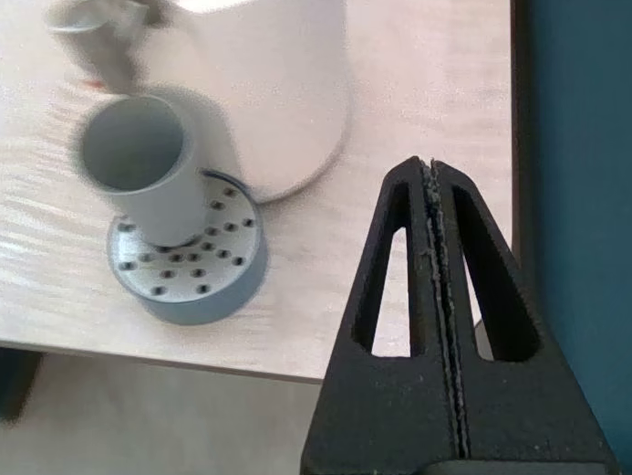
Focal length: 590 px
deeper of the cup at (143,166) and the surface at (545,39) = the surface at (545,39)
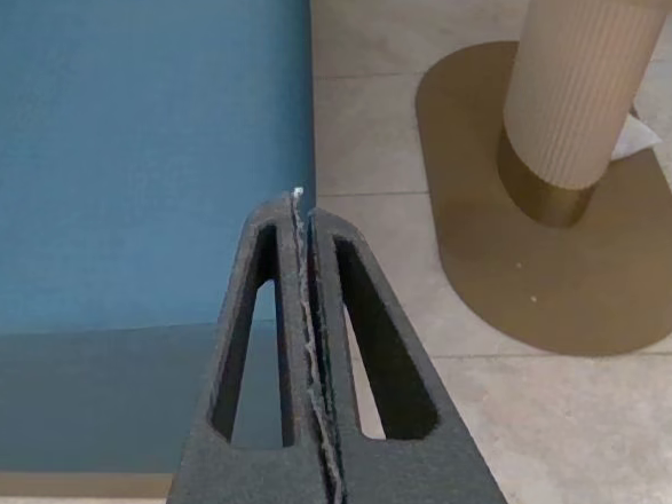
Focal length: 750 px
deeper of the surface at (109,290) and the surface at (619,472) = the surface at (619,472)
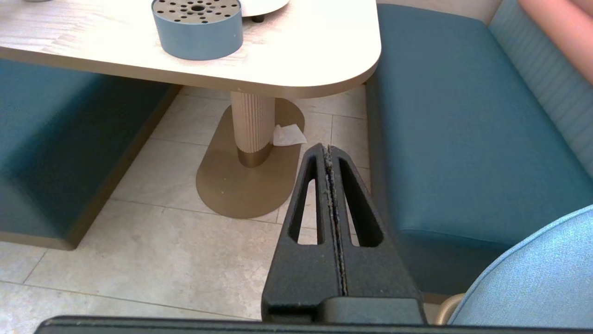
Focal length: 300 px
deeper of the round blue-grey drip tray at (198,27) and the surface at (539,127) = the surface at (539,127)
